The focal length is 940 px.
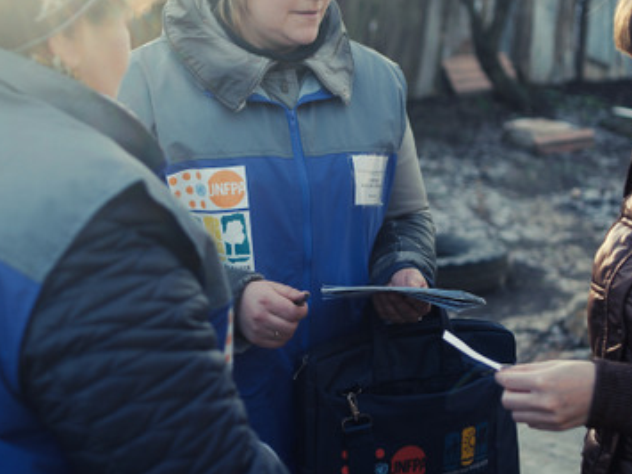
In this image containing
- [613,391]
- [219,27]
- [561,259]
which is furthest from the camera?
[561,259]

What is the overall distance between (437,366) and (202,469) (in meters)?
1.15

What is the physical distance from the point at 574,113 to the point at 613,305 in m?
12.9

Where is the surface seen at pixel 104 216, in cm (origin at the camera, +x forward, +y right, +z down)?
(114, -26, -3)

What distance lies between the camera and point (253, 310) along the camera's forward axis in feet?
6.67

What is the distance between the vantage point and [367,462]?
6.97 ft

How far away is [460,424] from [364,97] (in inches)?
33.1

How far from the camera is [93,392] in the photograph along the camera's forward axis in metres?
1.12

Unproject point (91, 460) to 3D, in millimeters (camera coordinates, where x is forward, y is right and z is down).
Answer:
(1154, -274, 273)

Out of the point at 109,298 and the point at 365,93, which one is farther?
the point at 365,93

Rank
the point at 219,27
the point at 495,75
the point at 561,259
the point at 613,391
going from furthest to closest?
the point at 495,75
the point at 561,259
the point at 219,27
the point at 613,391

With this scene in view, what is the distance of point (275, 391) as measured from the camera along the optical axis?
2.25 metres

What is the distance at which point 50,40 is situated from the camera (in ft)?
4.30

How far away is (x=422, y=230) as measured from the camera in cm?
252

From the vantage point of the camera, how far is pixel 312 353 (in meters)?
2.18

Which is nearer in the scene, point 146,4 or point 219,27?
point 146,4

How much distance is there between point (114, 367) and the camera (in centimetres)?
112

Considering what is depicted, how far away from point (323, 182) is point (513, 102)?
12.0 metres

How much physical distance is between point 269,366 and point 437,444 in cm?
43

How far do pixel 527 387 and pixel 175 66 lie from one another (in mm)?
1159

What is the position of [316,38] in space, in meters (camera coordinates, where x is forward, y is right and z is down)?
(2.34, 0.00, -0.50)

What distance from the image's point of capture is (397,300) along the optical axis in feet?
7.26
